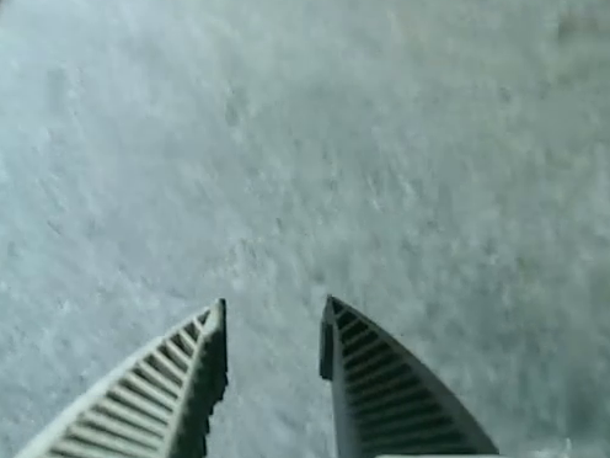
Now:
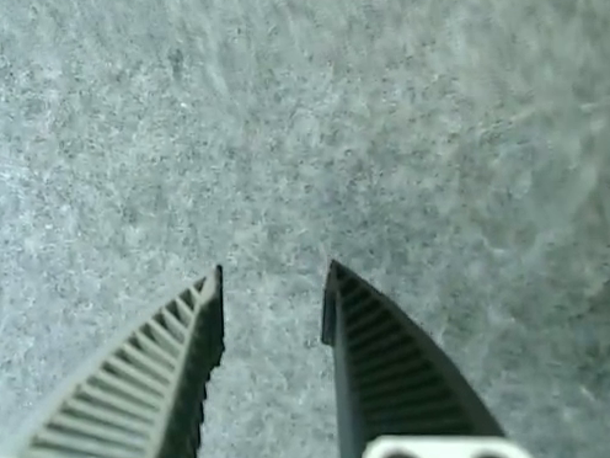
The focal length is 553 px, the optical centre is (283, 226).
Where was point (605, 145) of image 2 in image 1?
out of view
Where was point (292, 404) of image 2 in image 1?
hidden
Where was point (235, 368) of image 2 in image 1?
hidden
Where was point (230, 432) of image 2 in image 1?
hidden
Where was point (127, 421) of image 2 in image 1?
on the gripper
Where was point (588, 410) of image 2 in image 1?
out of view
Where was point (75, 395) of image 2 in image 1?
on the gripper
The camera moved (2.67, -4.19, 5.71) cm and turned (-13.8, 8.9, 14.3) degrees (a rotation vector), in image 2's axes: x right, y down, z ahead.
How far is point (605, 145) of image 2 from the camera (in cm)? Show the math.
Match in image 1: out of view, so can't triangulate
Estimated depth ≈ 15.0 cm
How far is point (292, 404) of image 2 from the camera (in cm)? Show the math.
Match in image 1: hidden, so can't triangulate
Estimated depth ≈ 16.5 cm
